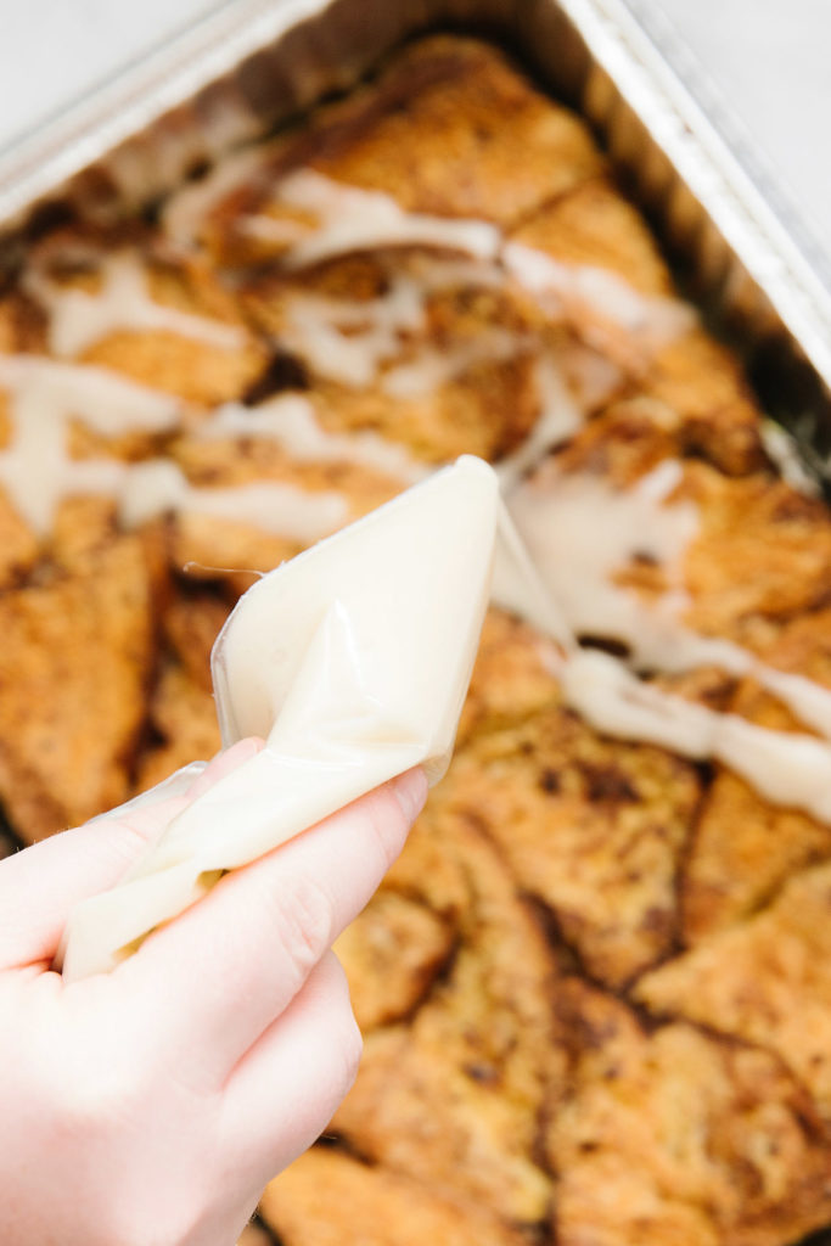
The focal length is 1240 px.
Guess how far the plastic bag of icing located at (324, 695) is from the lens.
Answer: 0.245 meters
